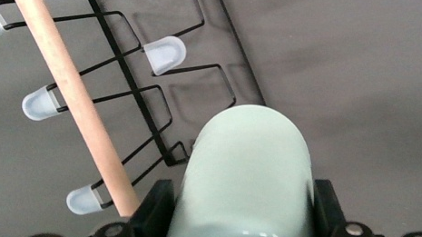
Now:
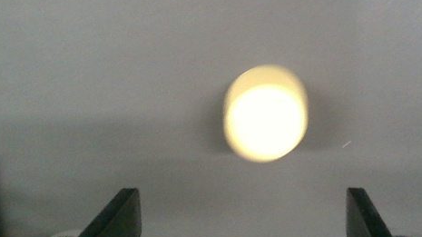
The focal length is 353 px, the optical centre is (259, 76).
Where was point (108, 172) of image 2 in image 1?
out of view
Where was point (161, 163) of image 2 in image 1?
out of view
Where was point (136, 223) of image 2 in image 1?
on the gripper
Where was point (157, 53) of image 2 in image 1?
out of view
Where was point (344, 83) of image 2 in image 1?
out of view
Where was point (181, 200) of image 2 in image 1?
out of view
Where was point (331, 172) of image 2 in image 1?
out of view
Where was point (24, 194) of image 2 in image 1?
out of view
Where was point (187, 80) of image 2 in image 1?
out of view
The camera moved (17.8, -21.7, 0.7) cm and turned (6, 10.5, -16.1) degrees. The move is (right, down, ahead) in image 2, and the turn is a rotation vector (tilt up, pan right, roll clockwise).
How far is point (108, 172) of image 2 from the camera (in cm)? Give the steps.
Match in image 1: out of view, so can't triangulate
Depth by eye ~ 35.0 cm
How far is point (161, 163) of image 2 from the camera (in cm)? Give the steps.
Match in image 1: out of view, so can't triangulate
Depth by eye ~ 35.0 cm
